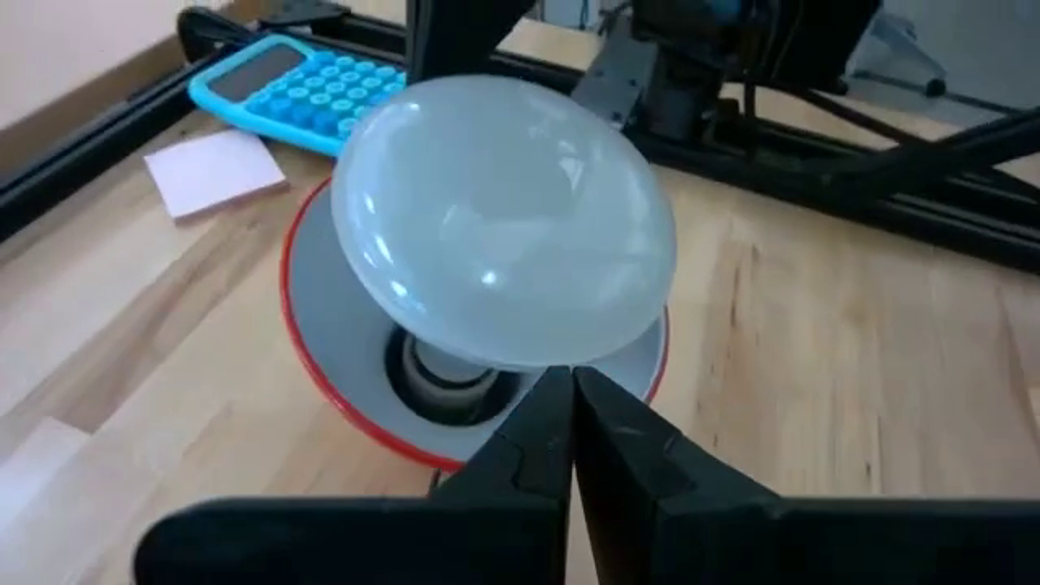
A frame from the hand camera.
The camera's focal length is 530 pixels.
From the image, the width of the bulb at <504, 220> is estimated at 8.5cm.
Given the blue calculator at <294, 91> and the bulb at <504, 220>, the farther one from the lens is the blue calculator.
